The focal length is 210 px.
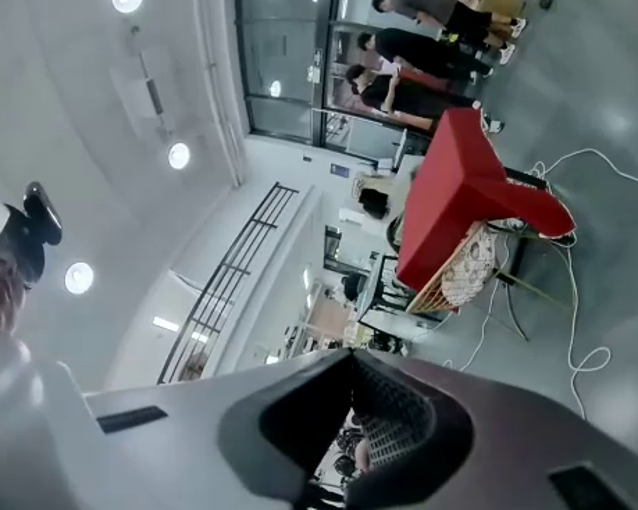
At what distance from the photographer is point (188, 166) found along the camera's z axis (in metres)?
4.227

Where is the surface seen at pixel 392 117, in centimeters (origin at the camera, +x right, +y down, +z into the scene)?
(131.7, -262.1, 335.1)

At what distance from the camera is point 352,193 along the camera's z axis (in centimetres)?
490.7

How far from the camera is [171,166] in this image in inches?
141.63

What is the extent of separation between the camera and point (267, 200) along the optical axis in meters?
5.477

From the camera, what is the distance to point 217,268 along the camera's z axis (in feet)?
14.842

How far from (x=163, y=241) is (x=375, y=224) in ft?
16.037

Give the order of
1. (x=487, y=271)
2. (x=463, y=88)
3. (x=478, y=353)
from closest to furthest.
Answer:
(x=487, y=271)
(x=478, y=353)
(x=463, y=88)

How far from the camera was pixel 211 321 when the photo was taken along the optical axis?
4132 millimetres

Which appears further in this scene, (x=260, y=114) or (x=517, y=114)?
(x=260, y=114)

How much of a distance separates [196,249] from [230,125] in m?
2.985

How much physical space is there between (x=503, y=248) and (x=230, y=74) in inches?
206.02

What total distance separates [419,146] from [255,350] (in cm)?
509.7

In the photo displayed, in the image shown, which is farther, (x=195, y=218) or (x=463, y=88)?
(x=195, y=218)

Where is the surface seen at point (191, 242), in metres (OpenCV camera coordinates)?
(-3.166, -0.286, 4.929)

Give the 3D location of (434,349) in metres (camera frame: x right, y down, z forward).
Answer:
(1.077, 0.929, 1.732)

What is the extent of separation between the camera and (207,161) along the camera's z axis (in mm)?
4755

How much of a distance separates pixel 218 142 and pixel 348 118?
3.023 m

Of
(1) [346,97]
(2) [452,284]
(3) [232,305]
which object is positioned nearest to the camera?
(2) [452,284]

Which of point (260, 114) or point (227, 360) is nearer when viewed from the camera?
point (227, 360)

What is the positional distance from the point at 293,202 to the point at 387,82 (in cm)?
368.9

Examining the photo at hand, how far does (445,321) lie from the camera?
5.547ft

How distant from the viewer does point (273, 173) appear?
5480 millimetres
